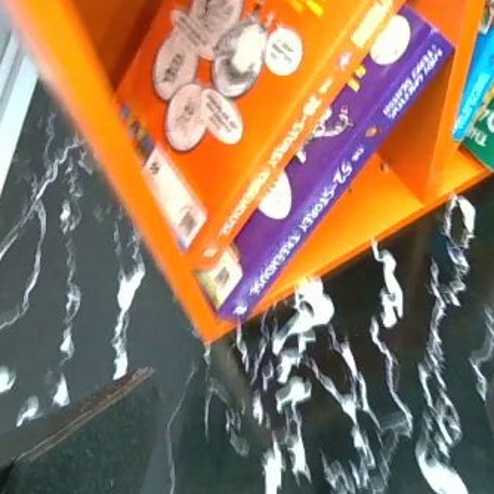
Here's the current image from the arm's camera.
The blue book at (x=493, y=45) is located 259 mm from the end effector's fingertips.
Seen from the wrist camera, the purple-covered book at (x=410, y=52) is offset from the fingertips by 38 mm right.
